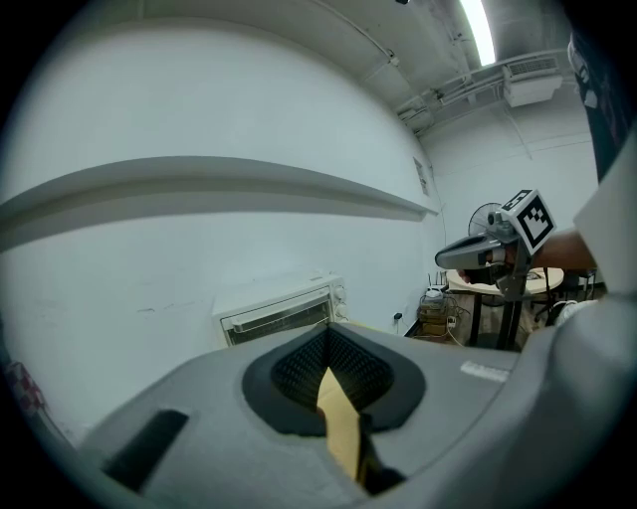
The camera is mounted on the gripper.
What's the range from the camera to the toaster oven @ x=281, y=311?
About 38.8cm.

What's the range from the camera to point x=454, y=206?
About 194.5cm.

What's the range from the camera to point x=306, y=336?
About 9.2cm.

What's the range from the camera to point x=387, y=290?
About 120.6cm.

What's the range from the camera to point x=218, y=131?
About 39.2cm.

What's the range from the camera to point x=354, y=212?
About 101.6cm.

